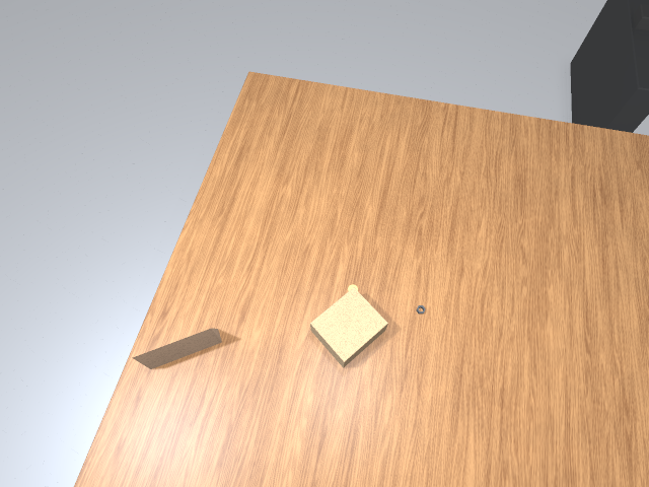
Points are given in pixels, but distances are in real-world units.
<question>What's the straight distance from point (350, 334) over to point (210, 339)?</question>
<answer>27 cm.</answer>
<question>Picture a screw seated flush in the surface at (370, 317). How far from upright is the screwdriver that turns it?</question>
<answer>0 deg.</answer>
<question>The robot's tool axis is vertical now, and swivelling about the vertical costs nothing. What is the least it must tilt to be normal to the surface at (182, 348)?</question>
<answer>90 deg.</answer>
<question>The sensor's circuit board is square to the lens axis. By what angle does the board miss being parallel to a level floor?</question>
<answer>27 deg.</answer>
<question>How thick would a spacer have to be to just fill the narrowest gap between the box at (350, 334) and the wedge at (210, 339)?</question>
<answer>18 cm.</answer>
